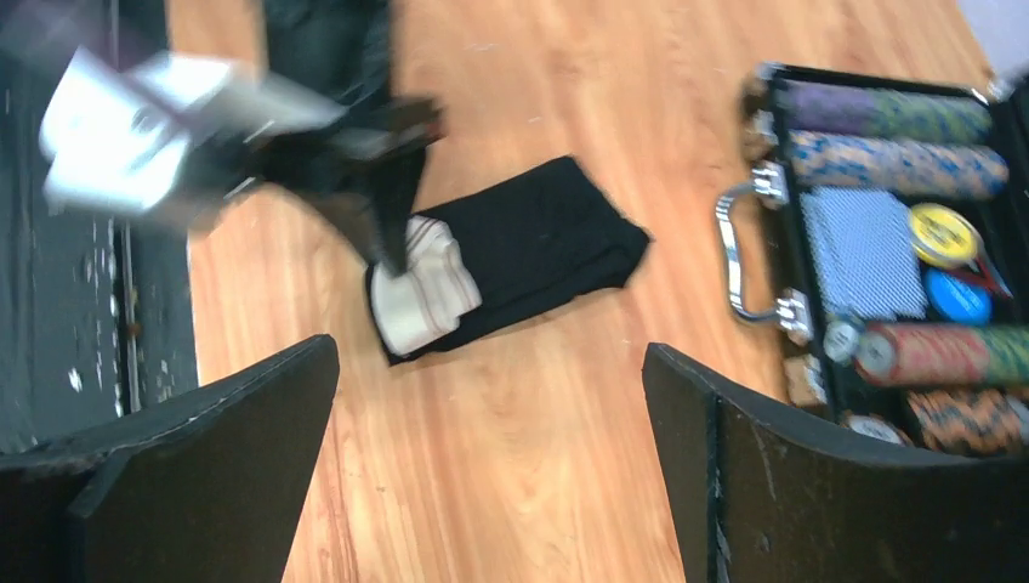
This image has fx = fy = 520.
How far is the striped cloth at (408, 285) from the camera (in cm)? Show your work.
Real size ≈ 5.9 cm
Edges: (372, 304), (461, 259)
Size in the image = √((461 - 372)² + (304 - 259)²) = 100 px
Distance = focal length · real size / size in the image = 520 · 5.9 / 100 = 30.7 cm
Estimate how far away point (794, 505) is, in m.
0.071
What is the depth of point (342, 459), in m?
0.290
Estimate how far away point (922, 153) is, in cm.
38.4
